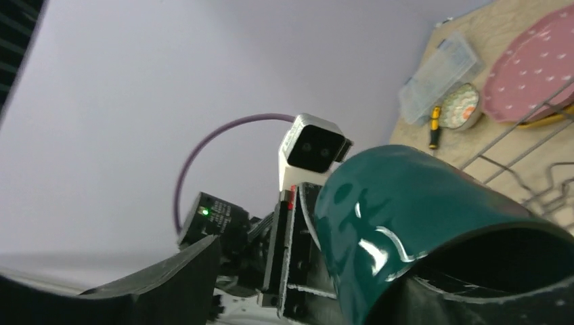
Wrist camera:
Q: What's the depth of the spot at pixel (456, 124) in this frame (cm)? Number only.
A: 61.1
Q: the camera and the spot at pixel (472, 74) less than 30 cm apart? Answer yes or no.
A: No
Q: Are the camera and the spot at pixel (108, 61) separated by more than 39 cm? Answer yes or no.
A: Yes
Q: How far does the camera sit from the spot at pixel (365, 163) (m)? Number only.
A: 0.141
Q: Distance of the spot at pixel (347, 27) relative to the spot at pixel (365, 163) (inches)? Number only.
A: 30.6
